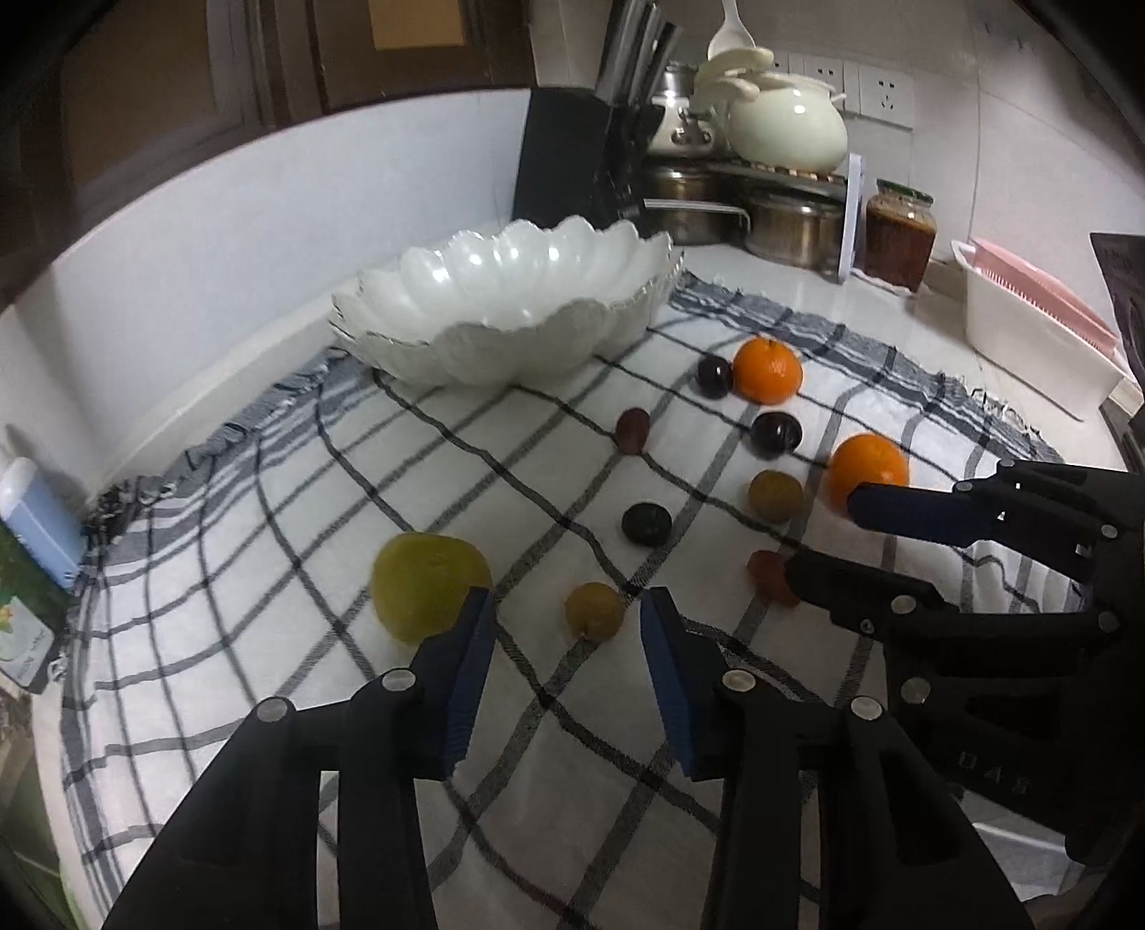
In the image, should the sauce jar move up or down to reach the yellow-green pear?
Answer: Down
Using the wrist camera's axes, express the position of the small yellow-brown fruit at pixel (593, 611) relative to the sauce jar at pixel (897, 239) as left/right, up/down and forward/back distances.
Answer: Left: 40.2 cm, down: 35.4 cm and back: 20.8 cm
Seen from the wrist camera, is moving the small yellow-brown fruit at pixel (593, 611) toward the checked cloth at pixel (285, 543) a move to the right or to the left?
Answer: Left
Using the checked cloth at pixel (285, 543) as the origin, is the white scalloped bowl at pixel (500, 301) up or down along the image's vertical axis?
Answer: Up
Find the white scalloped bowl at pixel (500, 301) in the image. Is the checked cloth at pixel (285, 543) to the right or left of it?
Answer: Left
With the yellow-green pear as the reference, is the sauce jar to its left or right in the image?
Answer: Right
